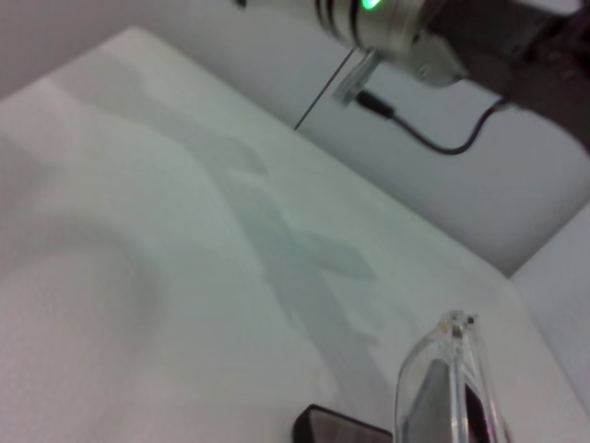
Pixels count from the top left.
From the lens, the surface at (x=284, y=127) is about 677 mm away.
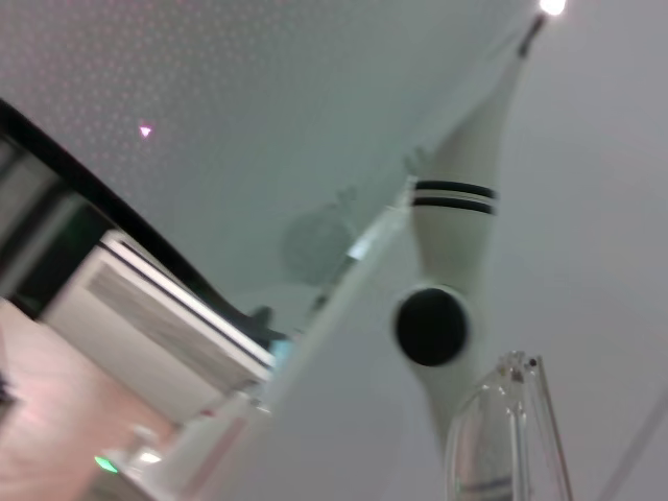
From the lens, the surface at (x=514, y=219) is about 796 mm away.
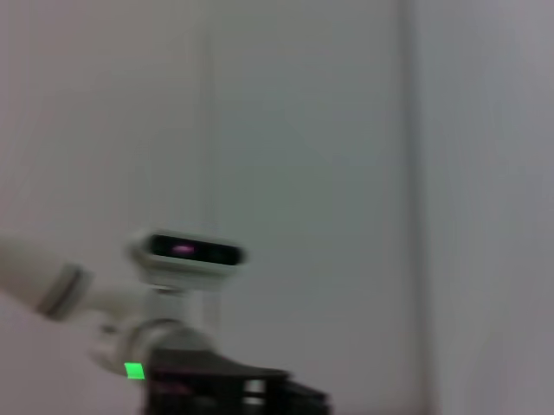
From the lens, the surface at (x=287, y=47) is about 853 mm away.
